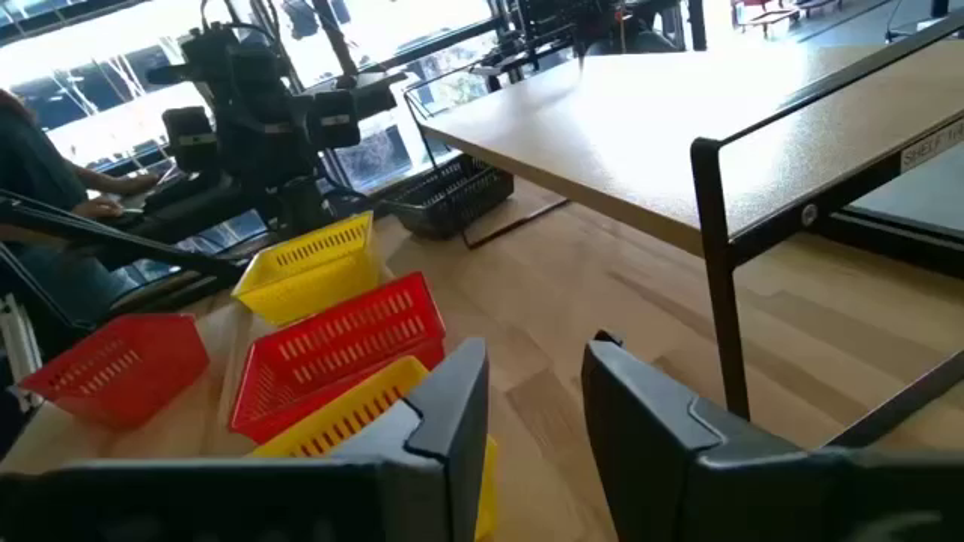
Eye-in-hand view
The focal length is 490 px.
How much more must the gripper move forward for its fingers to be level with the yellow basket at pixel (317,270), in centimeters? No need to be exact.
The along-axis distance from the fingertips to the yellow basket at pixel (317,270) works out to 38 centimeters.

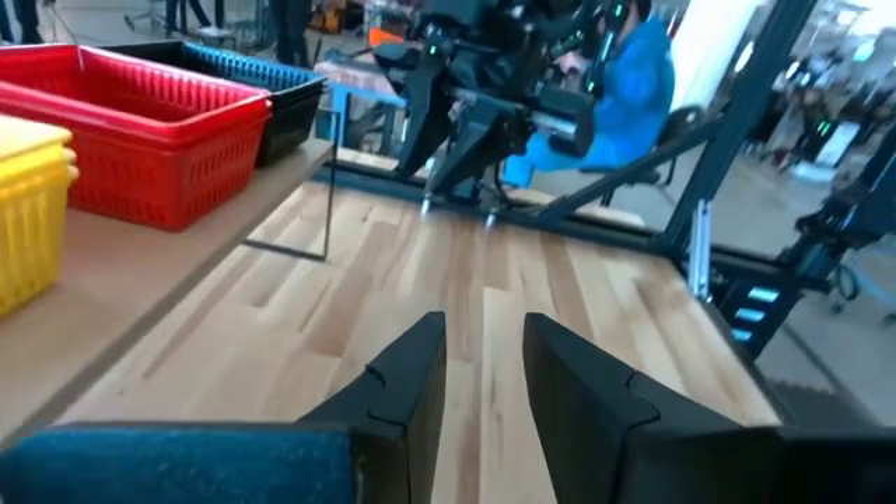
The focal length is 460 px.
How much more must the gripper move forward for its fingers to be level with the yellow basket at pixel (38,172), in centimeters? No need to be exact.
The along-axis distance from the fingertips to the yellow basket at pixel (38,172) works out to 9 centimeters.

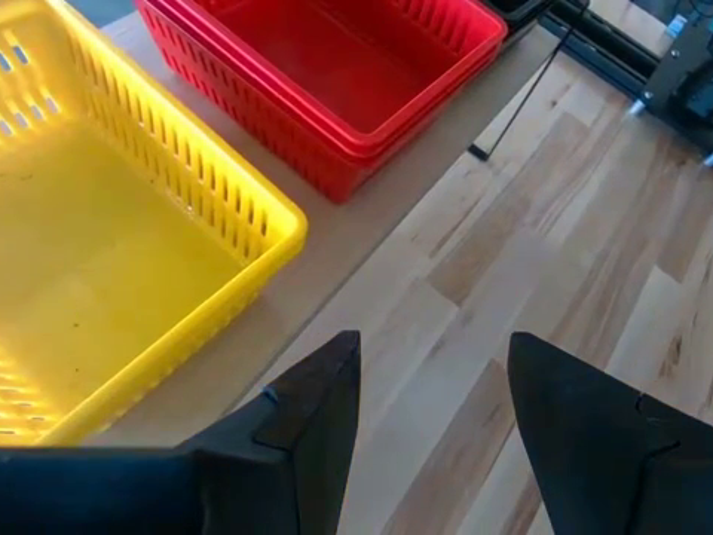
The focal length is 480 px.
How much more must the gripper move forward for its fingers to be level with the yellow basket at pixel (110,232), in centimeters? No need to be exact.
The along-axis distance from the fingertips to the yellow basket at pixel (110,232) works out to 11 centimeters.

